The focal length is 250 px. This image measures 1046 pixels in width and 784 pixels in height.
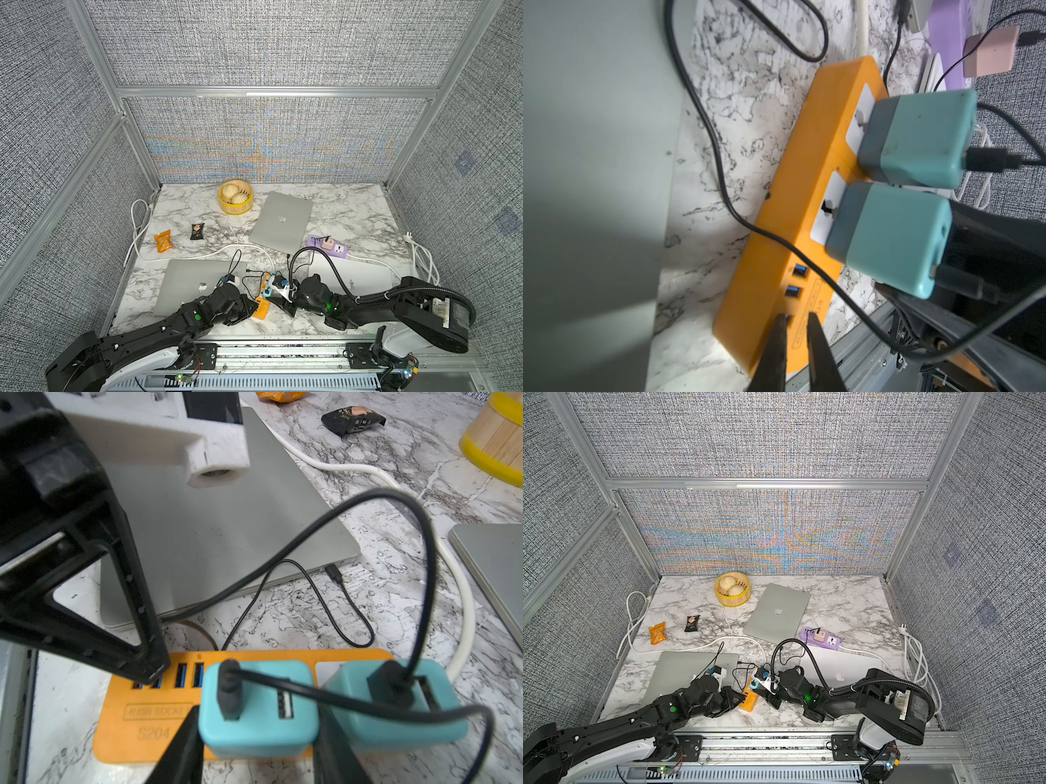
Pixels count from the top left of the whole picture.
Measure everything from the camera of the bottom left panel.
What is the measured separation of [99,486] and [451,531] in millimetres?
283

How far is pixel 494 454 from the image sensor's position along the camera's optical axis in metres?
0.307

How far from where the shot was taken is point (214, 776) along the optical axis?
0.444 feet

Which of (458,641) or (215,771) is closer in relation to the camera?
(215,771)

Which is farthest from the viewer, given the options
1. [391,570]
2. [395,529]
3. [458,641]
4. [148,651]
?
[395,529]

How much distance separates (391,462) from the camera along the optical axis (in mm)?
328

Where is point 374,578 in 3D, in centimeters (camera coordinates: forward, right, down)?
(21.8, 9.9, -0.8)

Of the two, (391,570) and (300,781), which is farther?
(391,570)

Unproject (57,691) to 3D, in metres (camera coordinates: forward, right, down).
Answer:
(0.156, -0.130, 0.061)

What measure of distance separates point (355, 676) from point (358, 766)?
1.24 inches

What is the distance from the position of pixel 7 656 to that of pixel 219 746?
181 mm

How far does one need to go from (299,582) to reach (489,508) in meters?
0.246

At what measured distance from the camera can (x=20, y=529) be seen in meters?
0.081

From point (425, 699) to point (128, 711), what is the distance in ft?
0.440

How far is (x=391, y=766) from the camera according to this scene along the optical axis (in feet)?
0.468

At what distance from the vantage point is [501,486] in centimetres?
30.3

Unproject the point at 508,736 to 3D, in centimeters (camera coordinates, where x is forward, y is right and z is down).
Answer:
(15.5, 15.3, 8.6)

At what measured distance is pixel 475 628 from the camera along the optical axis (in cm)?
19.4

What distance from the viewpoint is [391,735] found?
90mm

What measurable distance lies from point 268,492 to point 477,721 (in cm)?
24.7

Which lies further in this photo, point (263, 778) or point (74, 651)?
point (263, 778)

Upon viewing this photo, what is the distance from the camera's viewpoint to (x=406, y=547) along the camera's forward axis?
0.783 ft

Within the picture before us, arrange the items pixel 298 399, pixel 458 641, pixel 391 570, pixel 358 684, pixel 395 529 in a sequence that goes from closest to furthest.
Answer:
pixel 358 684 → pixel 458 641 → pixel 391 570 → pixel 395 529 → pixel 298 399
